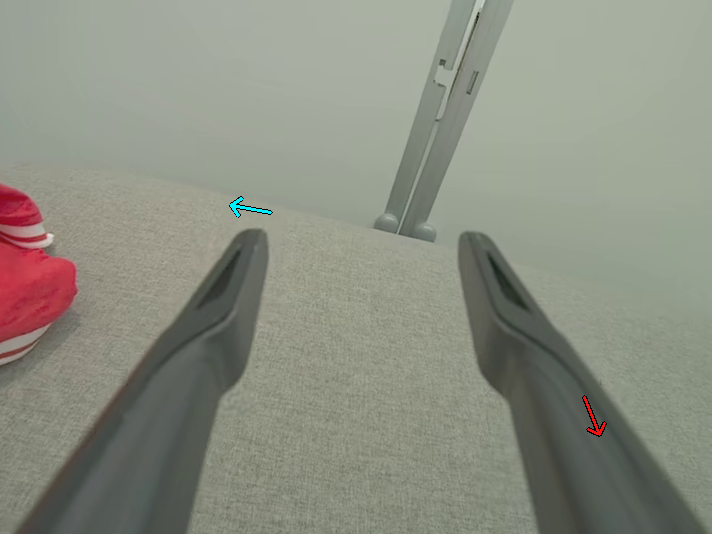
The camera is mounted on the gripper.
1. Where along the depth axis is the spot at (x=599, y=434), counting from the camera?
~6.6cm.
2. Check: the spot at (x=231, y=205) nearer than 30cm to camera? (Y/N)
N.
